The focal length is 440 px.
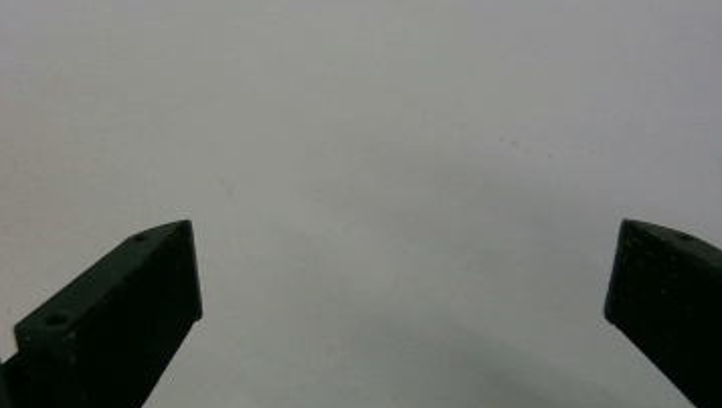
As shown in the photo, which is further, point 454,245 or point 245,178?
point 245,178

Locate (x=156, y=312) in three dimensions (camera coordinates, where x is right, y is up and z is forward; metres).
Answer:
(-0.036, -0.019, 0.077)

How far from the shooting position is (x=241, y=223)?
0.163 metres

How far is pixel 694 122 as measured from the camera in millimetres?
180

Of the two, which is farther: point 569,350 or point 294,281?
point 294,281

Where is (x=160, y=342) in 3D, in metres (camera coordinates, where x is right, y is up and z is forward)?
(-0.036, -0.025, 0.078)

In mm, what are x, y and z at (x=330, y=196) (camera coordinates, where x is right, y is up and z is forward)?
(-12, 3, 168)

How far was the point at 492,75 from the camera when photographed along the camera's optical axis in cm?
20.7

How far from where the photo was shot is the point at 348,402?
122 mm

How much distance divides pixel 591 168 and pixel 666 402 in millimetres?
85

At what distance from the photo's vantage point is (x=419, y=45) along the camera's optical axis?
0.226 metres

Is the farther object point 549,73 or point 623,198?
point 549,73

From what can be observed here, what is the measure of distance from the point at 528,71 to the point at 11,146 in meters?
0.242

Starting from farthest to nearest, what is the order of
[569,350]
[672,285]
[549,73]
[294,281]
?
[549,73] > [294,281] > [569,350] > [672,285]

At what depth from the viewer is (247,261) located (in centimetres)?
15.3

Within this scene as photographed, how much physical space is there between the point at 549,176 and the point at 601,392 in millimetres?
79

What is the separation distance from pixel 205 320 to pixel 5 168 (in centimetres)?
12.8

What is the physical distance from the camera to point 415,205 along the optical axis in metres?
0.163

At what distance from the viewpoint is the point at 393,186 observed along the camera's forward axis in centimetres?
16.9

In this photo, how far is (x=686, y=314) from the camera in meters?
0.075

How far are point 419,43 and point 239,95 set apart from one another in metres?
0.095

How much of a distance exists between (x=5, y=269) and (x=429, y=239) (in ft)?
0.501

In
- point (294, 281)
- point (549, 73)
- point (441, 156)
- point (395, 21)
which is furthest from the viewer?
point (395, 21)
